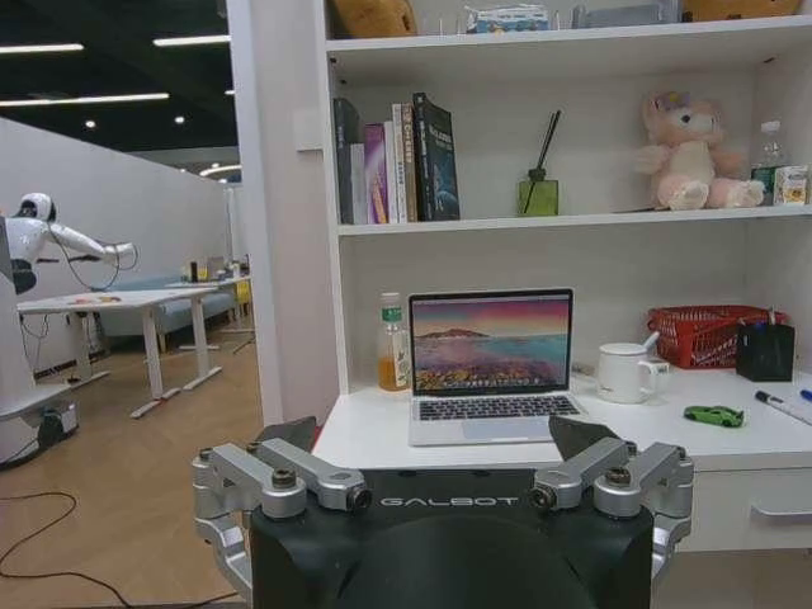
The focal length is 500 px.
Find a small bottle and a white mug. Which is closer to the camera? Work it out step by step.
Small bottle: at (393, 339), depth ≈ 102.8 cm
White mug: at (627, 374), depth ≈ 89.7 cm
Depths: 89.7 < 102.8
Closer: white mug
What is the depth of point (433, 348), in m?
0.94
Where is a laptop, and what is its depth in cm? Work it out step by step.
Position in the image: (489, 349)
Edge pixels: (412, 370), (568, 364)
Apparent size = √((568 − 412)² + (370 − 364)²) = 156 px
Real size ≈ 29.3 cm
Depth = focal length × real size / apparent size = 500 × 29.3 / 156 = 93.9 cm
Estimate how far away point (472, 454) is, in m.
0.73
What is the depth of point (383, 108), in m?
1.17
